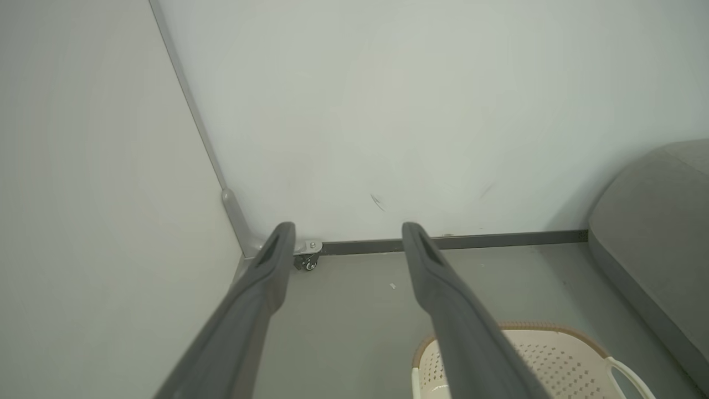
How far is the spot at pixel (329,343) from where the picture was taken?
About 21.8 in.

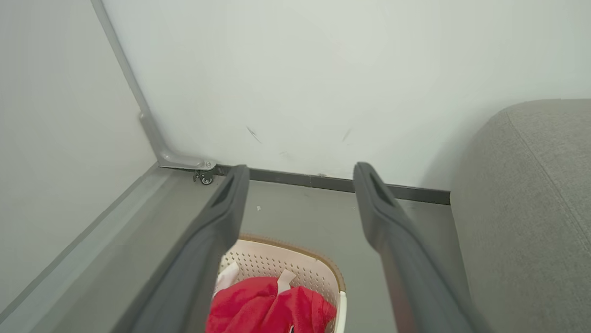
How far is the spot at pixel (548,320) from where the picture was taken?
About 9.4 in.

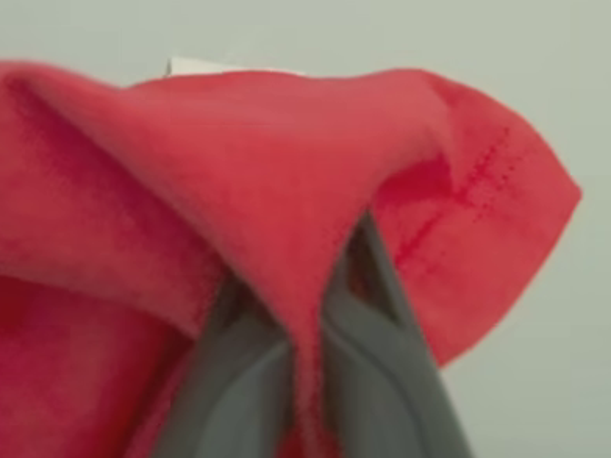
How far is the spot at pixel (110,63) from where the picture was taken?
About 19.1 in.

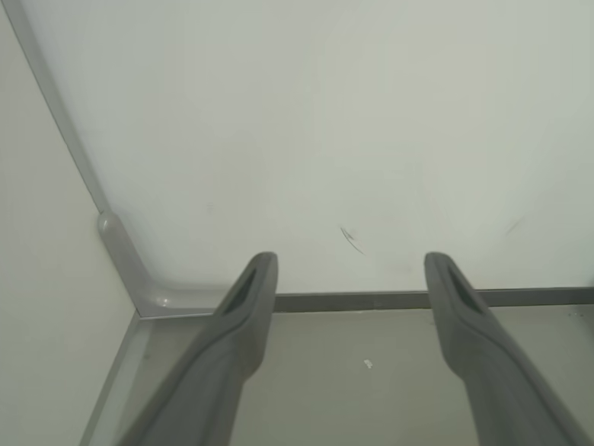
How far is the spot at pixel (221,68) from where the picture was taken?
About 17.0 in.

